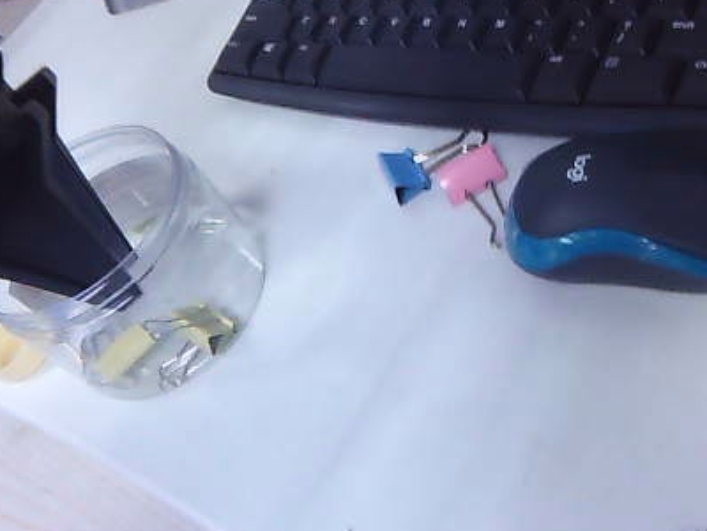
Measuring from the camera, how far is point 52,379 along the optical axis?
0.384 meters

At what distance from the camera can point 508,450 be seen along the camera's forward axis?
266 mm

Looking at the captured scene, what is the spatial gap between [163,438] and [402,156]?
15.8cm

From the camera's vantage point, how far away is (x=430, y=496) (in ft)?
0.883

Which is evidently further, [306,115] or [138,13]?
[138,13]

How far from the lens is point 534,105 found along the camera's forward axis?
0.327m

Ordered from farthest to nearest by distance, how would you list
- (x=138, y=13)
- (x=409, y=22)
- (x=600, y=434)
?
(x=138, y=13) > (x=409, y=22) > (x=600, y=434)

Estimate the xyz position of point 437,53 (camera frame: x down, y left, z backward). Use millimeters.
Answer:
(-96, -38, -363)

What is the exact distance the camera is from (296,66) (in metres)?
0.408

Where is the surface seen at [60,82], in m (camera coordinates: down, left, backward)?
(-0.125, 0.199, -0.555)

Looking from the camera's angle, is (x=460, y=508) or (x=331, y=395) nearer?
(x=460, y=508)

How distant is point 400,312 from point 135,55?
311 millimetres

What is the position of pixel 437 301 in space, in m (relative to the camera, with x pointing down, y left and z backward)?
(0.014, -0.033, -0.314)

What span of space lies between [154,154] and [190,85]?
150mm

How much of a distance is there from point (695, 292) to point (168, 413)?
213mm

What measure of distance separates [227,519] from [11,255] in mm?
121

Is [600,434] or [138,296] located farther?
[138,296]

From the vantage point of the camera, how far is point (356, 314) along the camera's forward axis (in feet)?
1.077

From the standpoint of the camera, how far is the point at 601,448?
253 millimetres

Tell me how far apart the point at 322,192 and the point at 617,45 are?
0.477ft

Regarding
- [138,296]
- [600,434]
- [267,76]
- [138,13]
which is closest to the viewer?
[600,434]

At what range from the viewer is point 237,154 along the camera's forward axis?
425 millimetres

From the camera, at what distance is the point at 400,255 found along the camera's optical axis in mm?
336
